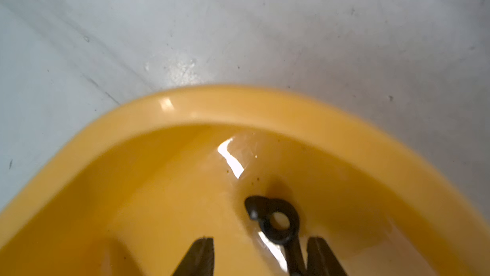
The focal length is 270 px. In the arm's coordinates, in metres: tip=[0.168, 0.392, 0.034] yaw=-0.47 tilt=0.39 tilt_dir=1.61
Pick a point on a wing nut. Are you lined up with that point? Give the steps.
Wing nut: at (276, 226)
Where the gripper would land: (269, 233)
Gap right in the image ≈ 0.003 m
Gap up in the image ≈ 0.001 m
Image right, in the arm's axes = (cos(yaw), sin(yaw)) = (cos(-0.47), sin(-0.47)) = (0.892, -0.453)
Image up, in the arm's axes = (-sin(yaw), cos(yaw)) = (0.453, 0.892)
Move = gap right × image right + gap up × image up = 0.003 × (0.892, -0.453) + 0.001 × (0.453, 0.892) = (0.003, 0.000) m
New position = tip + move = (0.168, 0.392) + (0.003, 0.000) = (0.171, 0.392) m
Length of the move = √(0.003² + 0.000²) = 0.003 m
Lined up (within 0.02 m)? 0.003 < 0.02, so yes
